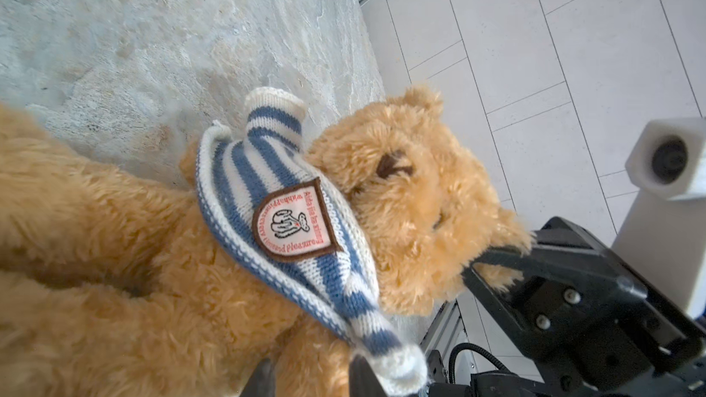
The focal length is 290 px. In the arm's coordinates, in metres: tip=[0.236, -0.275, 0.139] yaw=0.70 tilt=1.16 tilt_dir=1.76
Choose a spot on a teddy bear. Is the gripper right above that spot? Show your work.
Teddy bear: at (95, 323)
Spot straight below the gripper: (215, 371)
Gap right in the image: about -0.047 m
Gap up in the image: about 0.016 m
Image right, in the arm's axes = (cos(yaw), sin(yaw)) = (cos(0.70), sin(0.70)) = (0.765, 0.644)
Image up, in the arm's axes = (-sin(yaw), cos(yaw)) = (-0.644, 0.765)
Move = gap right * image right + gap up * image up = -0.047 * (0.765, 0.644) + 0.016 * (-0.644, 0.765) = (-0.046, -0.018) m
Target = tip + move = (0.236, -0.275) + (-0.046, -0.018) = (0.190, -0.293) m
Length of the move = sqrt((-0.046)^2 + (-0.018)^2) = 0.049 m
Lined up (within 0.02 m)? 0.049 >= 0.02, so no
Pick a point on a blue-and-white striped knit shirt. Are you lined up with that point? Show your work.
Blue-and-white striped knit shirt: at (249, 167)
Spot straight below the gripper: (215, 371)
Gap right in the image: about -0.014 m (measured parallel to the ground, though from here the point appears right of the landing spot)
Gap up in the image: about 0.080 m
Image right, in the arm's axes = (cos(yaw), sin(yaw)) = (cos(0.70), sin(0.70)) = (0.765, 0.644)
Image up, in the arm's axes = (-sin(yaw), cos(yaw)) = (-0.644, 0.765)
Move = gap right * image right + gap up * image up = -0.014 * (0.765, 0.644) + 0.080 * (-0.644, 0.765) = (-0.062, 0.052) m
Target = tip + move = (0.236, -0.275) + (-0.062, 0.052) = (0.174, -0.223) m
Length of the move = sqrt((-0.062)^2 + 0.052^2) = 0.081 m
Lined up (within 0.02 m)? 0.081 >= 0.02, so no
